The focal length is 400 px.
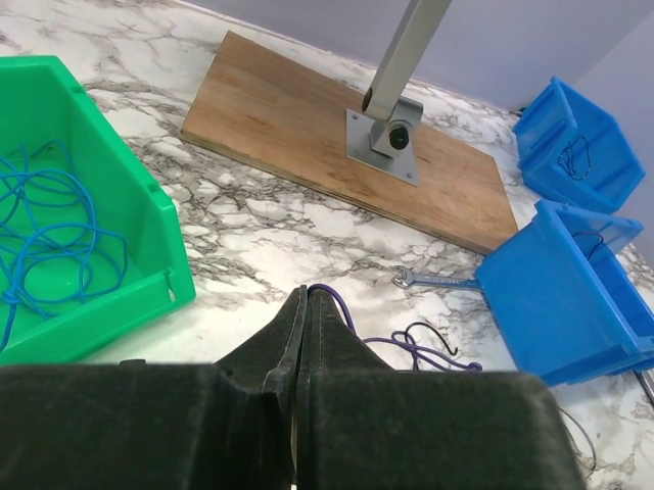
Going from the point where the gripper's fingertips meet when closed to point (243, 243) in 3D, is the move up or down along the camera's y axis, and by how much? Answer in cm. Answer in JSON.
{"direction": "up", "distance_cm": 2.4}

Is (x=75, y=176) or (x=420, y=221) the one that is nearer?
(x=75, y=176)

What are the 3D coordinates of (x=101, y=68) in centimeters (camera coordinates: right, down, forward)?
(-22.3, -17.7, 38.7)

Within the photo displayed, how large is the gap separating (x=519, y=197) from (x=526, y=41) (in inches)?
12.84

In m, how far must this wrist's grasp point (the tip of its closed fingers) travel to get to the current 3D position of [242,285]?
0.180

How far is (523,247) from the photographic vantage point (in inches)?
15.74

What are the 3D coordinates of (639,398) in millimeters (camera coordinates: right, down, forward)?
(364, 175, 465)

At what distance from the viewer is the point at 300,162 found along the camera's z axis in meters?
0.419

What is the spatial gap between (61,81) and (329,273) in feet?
0.793

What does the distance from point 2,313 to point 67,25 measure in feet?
1.065

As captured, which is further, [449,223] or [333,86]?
[333,86]

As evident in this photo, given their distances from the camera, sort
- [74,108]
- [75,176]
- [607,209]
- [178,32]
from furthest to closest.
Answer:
[607,209] → [178,32] → [75,176] → [74,108]

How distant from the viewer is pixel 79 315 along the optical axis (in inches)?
8.23

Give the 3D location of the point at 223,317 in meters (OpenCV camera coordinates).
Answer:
(-0.078, 0.050, 0.294)

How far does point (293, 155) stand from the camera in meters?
0.421

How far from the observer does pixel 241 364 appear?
0.257ft

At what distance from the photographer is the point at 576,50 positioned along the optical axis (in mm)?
786

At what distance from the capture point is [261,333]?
0.099 meters

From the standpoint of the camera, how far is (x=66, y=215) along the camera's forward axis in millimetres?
282

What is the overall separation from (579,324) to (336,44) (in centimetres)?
53.5

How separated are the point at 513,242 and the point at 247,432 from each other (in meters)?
0.415

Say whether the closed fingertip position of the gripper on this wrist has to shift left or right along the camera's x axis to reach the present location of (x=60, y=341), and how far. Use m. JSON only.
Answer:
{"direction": "left", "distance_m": 0.132}

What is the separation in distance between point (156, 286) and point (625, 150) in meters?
0.781

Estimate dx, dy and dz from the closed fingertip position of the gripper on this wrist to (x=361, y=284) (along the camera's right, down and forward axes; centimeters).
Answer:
(3.6, 1.3, 22.6)

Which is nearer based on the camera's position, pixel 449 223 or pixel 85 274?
pixel 85 274

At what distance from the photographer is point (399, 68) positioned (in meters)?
0.410

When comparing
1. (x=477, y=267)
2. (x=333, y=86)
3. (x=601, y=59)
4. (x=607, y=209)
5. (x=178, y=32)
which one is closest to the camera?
(x=477, y=267)
